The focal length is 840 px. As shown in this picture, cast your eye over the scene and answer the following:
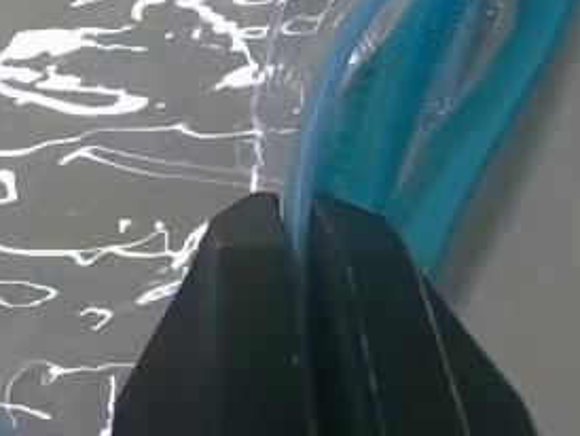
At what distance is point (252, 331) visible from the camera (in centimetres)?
6.6

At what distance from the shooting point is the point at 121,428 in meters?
0.066

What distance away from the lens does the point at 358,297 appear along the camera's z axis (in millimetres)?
70

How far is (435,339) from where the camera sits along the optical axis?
2.69 inches

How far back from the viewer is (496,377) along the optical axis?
6.7 cm

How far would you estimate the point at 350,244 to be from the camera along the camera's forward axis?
0.249ft

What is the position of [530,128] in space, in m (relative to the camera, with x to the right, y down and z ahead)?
(0.040, -0.015, 0.142)

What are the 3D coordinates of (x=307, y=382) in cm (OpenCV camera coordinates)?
(0.1, 1.2, 6.3)

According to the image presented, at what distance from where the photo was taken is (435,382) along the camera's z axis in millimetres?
65

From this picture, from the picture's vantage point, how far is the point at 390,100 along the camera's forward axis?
4.59 inches

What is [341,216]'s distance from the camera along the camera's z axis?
0.083 m
